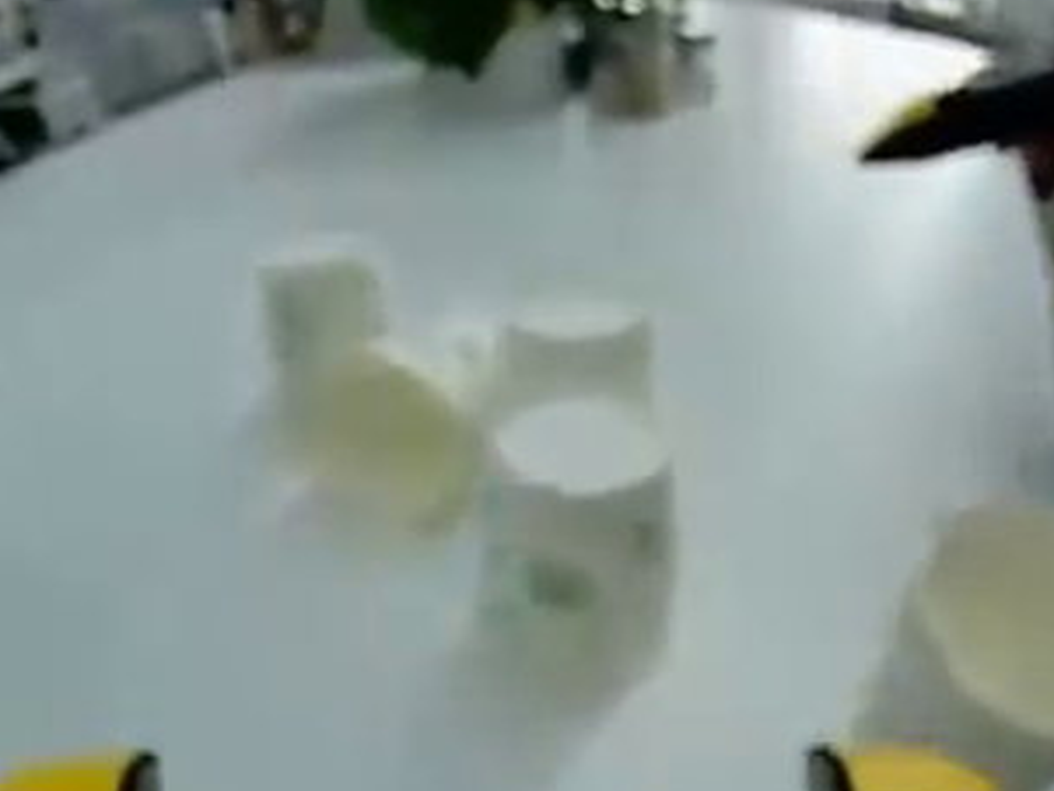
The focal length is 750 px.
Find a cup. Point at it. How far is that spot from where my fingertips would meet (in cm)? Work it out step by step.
Where the fingertips would meet: pixel (450, 728), depth: about 12.4 cm
Cup: pixel (579, 509), depth: about 19.7 cm
Ahead = object depth - fingertip depth = 19.7 - 12.4 = 7.3 cm
Right of the fingertips: about 3.3 cm
Down from the fingertips: about -3.2 cm
Distance = sqrt(ahead^2 + right^2 + down^2) = sqrt(7.3^2 + 3.3^2 + (-3.2)^2) = 8.6 cm
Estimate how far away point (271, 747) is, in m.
0.23
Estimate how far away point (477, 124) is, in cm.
74.7
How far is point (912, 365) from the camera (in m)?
0.36
